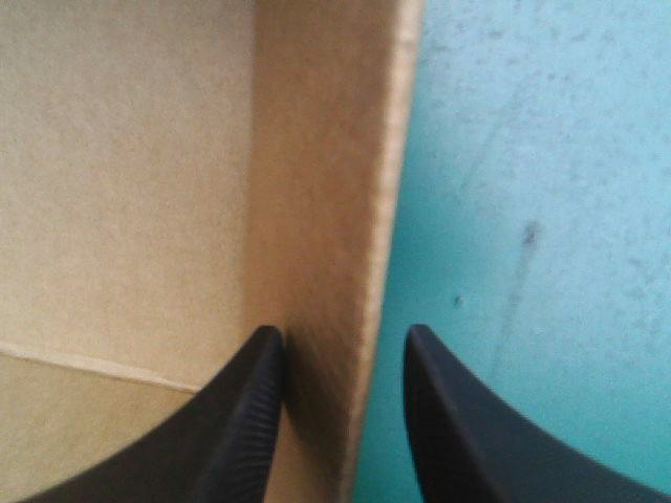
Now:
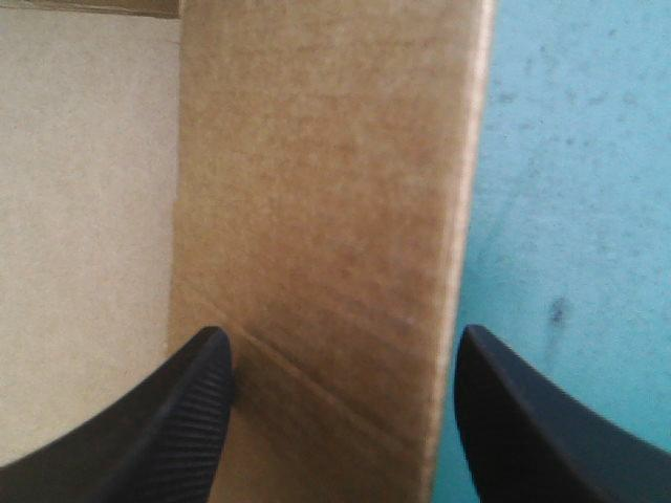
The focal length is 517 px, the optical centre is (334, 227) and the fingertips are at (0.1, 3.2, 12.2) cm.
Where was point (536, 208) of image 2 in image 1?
[517, 137]
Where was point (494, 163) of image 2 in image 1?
[481, 96]
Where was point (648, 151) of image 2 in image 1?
[622, 87]
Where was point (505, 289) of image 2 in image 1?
[484, 213]
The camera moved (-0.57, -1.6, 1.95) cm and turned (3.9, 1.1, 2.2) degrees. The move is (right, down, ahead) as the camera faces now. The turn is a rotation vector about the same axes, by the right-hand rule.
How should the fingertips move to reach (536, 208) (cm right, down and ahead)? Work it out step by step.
Match in image 1: (517, 137)
Lens distortion: small
Corrected for the turn = (517, 137) rotated by (-3.9, -1.1, -2.2) degrees = (501, 167)
Parallax in y = 167 - 208 = -41 px
Pixels from centre = 167 - 227 = -60 px
Depth = (focal length × move down - pixels from centre × move ahead) / parallax = (517 × (-1.6) - (-60) × 1.95) / (-41) = (-827.2 - (-117)) / (-41) = -710.2 / (-41) = 17.3 cm
Right of the camera = (x - centre x) × depth / focal length = (536 - 334) × 17.3 / 517 = 6.8 cm
Down from the camera = (y - centre y) × depth / focal length = (208 - 227) × 17.3 / 517 = -0.6 cm
Offset = (right, down, depth) - fingertips = (6.8, -0.6, 17.3) - (0.1, 3.2, 12.2) = (6.7, -3.8, 5.1) cm
Would closing now pinch that exact spot? no
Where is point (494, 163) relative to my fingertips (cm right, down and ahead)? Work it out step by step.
Match in image 1: (481, 96)
Lens distortion: small
Corrected for the turn = (481, 96) rotated by (-3.9, -1.1, -2.2) degrees = (464, 128)
Parallax in y = 128 - 163 = -35 px
Pixels from centre = 128 - 227 = -99 px
Depth = (focal length × move down - pixels from centre × move ahead) / parallax = (517 × (-1.6) - (-99) × 1.95) / (-35) = (-827.2 - (-193.05)) / (-35) = -634.15 / (-35) = 18.1 cm
Right of the camera = (x - centre x) × depth / focal length = (494 - 334) × 18.1 / 517 = 5.6 cm
Down from the camera = (y - centre y) × depth / focal length = (163 - 227) × 18.1 / 517 = -2.2 cm
Offset = (right, down, depth) - fingertips = (5.6, -2.2, 18.1) - (0.1, 3.2, 12.2) = (5.5, -5.4, 5.9) cm
Would closing now pinch that exact spot? no
